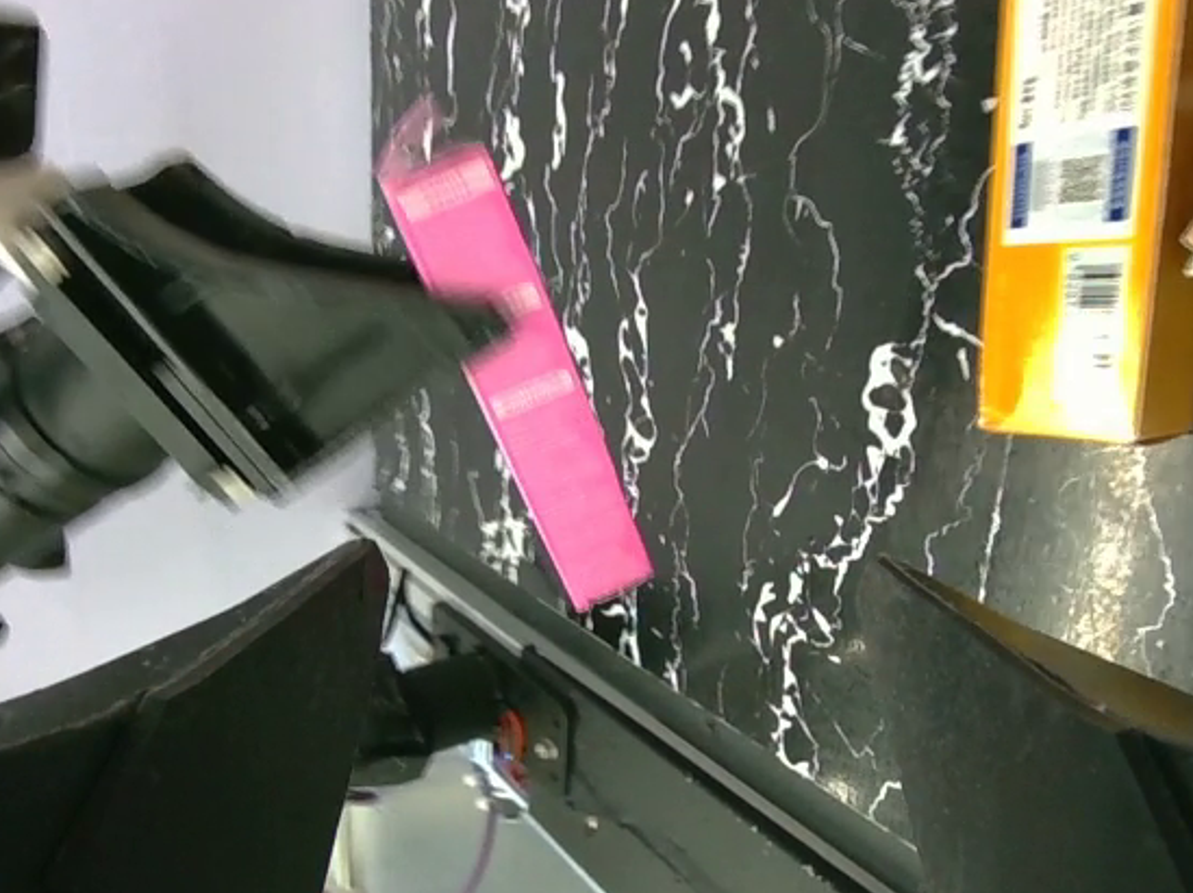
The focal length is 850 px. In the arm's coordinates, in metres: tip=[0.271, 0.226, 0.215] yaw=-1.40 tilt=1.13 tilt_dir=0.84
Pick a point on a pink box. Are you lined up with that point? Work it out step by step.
Pink box: pixel (453, 211)
Going straight down, the gripper lands at: (1125, 489)
Offset right in the image ≈ -0.110 m
Offset up in the image ≈ 0.085 m
Image right, in the arm's axes = (cos(yaw), sin(yaw)) = (cos(-1.40), sin(-1.40)) = (0.170, -0.985)
Image up, in the arm's axes = (-sin(yaw), cos(yaw)) = (0.985, 0.170)
Move = offset right * image right + offset up * image up = -0.110 * (0.170, -0.985) + 0.085 * (0.985, 0.170) = (0.065, 0.123) m
New position = tip + move = (0.271, 0.226) + (0.065, 0.123) = (0.336, 0.349) m
Distance to move = sqrt(0.065^2 + 0.123^2) = 0.139 m
Lined up (within 0.02 m)? 0.139 >= 0.02, so no
